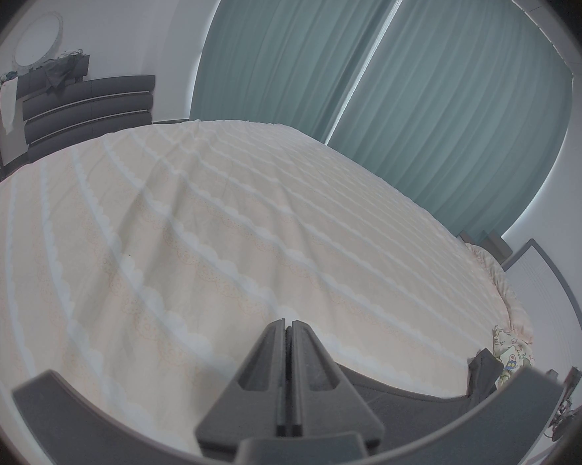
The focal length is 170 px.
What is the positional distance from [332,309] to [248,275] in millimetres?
105

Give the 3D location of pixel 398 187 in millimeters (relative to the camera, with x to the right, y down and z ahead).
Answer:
(852, -359, 1217)

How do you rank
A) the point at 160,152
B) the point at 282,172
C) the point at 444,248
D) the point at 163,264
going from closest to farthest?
the point at 163,264 → the point at 160,152 → the point at 282,172 → the point at 444,248

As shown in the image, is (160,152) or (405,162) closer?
(160,152)

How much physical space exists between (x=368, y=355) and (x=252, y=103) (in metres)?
1.792

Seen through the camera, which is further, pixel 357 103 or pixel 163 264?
pixel 357 103

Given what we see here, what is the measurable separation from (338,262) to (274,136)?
0.627m

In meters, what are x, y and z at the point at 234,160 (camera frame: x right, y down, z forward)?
(-0.130, -0.166, 0.369)

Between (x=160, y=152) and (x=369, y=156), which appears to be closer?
(x=160, y=152)

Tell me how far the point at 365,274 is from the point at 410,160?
127.8 centimetres

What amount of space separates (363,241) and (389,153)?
3.820 ft

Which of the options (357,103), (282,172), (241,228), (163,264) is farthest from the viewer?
(357,103)

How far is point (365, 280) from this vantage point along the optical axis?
0.249m

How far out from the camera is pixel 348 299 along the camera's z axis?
8.29 inches

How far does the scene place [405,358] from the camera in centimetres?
17.0

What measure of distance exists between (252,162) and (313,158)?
30.8cm

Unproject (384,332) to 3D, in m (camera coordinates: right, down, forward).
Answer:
(0.125, 0.132, 0.191)

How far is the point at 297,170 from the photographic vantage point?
463mm

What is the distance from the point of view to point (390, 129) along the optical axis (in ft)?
3.377

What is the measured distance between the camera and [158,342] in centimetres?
10.0

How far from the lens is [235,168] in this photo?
0.343 meters

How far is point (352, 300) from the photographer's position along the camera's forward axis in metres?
0.212

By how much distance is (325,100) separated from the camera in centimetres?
110.0
